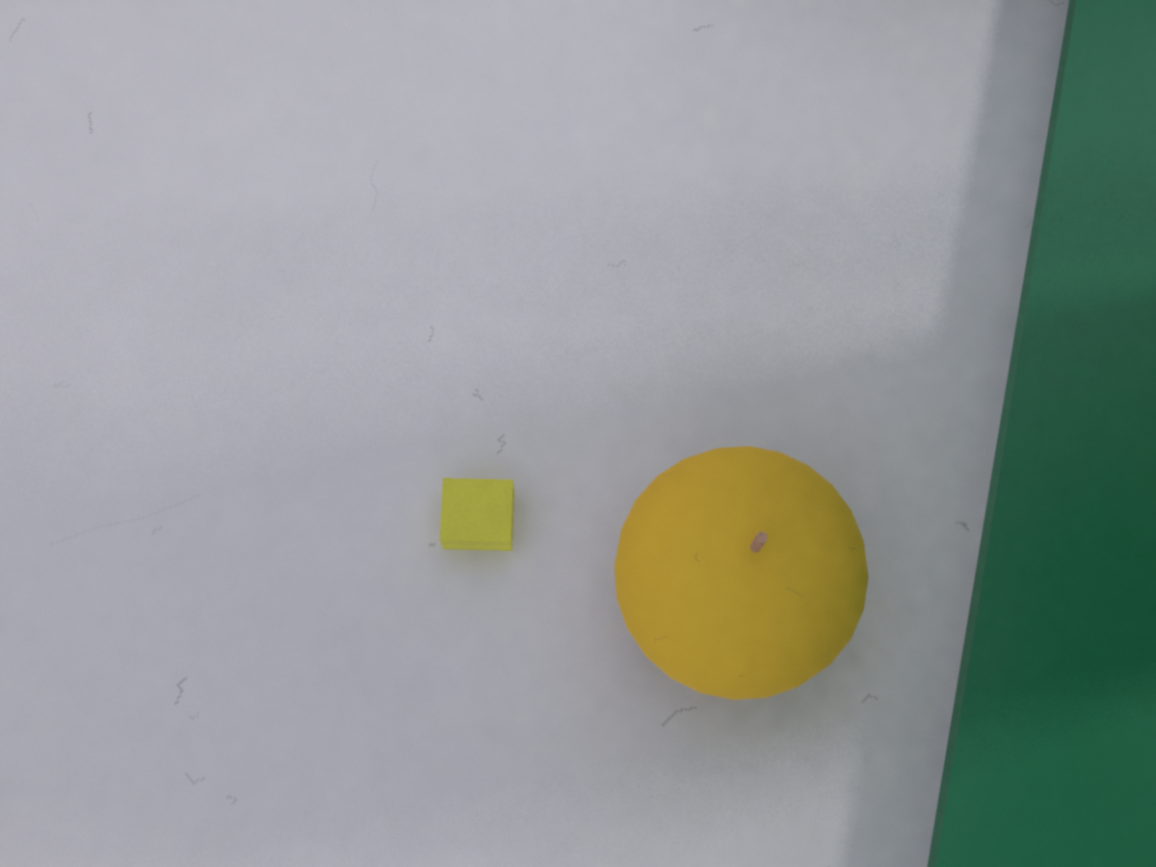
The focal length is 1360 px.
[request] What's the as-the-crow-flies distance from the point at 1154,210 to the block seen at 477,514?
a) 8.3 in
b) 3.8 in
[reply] a) 8.3 in
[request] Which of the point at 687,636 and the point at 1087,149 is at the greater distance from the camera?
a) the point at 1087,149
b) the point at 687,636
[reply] a) the point at 1087,149
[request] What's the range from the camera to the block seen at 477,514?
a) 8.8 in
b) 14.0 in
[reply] b) 14.0 in
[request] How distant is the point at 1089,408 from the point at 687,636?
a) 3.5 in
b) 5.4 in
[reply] b) 5.4 in
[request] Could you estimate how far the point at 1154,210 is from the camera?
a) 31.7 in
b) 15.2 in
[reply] b) 15.2 in
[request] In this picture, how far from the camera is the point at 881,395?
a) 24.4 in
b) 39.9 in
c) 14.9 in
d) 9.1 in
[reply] c) 14.9 in
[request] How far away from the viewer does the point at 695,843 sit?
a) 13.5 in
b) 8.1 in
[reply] a) 13.5 in
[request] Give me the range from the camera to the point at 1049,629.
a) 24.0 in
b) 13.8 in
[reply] b) 13.8 in
